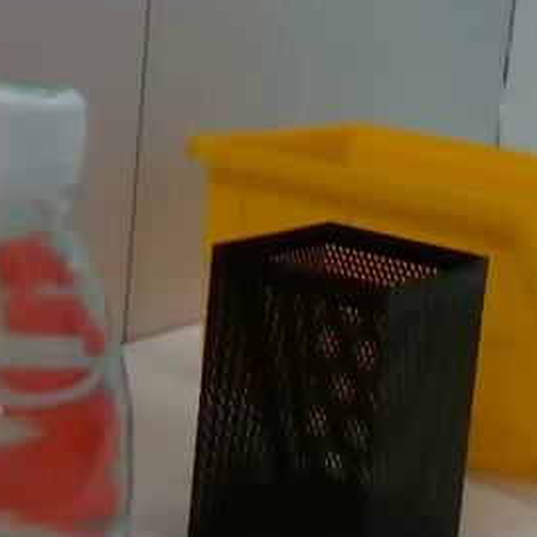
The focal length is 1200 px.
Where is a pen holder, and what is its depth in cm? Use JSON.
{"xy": [342, 332], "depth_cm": 38.0}
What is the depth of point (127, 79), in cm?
60.3
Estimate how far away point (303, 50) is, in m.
0.720
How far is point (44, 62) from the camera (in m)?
0.557
